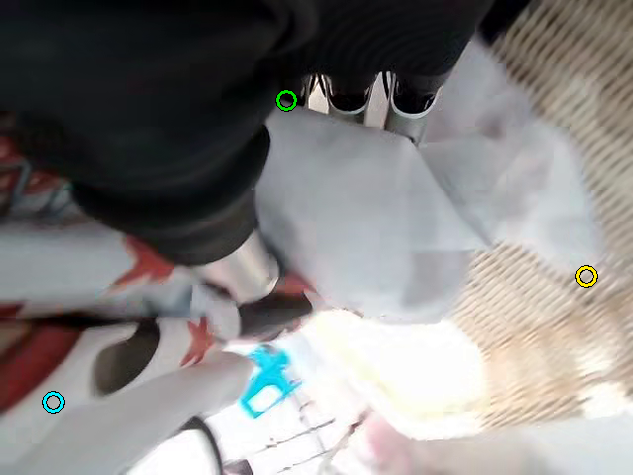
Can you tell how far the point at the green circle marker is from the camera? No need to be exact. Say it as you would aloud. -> Eleven centimetres.
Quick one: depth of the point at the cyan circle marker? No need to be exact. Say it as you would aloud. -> Eight centimetres.
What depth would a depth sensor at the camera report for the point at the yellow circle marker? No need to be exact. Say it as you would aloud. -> Twenty-two centimetres.
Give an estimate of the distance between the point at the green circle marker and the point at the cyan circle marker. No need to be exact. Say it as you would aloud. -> Eleven centimetres.
